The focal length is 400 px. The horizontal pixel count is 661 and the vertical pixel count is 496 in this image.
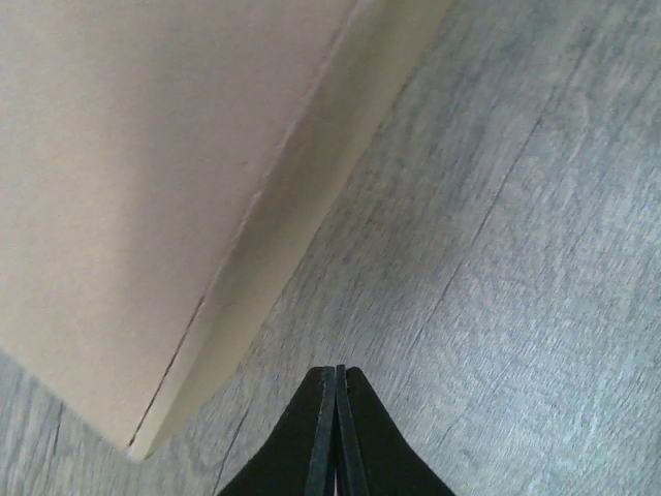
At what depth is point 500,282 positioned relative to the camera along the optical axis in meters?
0.147

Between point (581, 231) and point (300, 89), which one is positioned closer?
point (300, 89)

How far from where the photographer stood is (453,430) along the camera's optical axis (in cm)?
16.2

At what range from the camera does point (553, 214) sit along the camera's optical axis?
0.137 meters

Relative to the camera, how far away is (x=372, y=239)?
0.158 m

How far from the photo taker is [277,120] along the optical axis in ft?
0.318

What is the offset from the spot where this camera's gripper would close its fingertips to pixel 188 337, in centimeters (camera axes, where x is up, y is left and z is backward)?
(0.9, 4.2, -2.1)

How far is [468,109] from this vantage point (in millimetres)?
140

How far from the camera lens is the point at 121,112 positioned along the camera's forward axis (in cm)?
11.0

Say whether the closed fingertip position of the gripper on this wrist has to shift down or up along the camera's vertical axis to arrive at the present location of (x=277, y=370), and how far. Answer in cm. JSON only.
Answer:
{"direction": "down", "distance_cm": 2.1}

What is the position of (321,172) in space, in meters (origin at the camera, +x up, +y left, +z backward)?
(0.024, 0.002, -0.127)

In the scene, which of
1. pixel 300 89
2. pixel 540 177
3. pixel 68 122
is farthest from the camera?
pixel 540 177

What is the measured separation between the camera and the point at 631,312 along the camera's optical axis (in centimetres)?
13.6

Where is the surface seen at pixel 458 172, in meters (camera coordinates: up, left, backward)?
(0.027, -0.046, -0.144)

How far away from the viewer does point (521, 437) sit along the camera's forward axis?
154 mm

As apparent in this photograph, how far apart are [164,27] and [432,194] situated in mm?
100

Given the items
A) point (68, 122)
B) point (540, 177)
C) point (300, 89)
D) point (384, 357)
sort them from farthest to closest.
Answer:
1. point (384, 357)
2. point (540, 177)
3. point (68, 122)
4. point (300, 89)

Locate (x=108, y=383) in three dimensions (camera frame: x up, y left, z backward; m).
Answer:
(-0.044, 0.071, -0.129)

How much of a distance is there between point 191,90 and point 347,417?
86 millimetres

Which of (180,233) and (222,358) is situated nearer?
(180,233)

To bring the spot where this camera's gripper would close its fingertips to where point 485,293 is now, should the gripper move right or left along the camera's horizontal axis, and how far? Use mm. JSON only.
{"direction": "right", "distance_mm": 57}

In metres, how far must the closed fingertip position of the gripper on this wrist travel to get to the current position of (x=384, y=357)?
0.074

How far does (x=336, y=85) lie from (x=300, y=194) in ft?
0.111

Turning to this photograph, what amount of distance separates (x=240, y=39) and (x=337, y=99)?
1.09 inches

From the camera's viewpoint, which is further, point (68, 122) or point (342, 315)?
point (342, 315)

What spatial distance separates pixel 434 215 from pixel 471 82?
1.87 inches

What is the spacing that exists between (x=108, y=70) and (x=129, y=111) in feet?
0.041
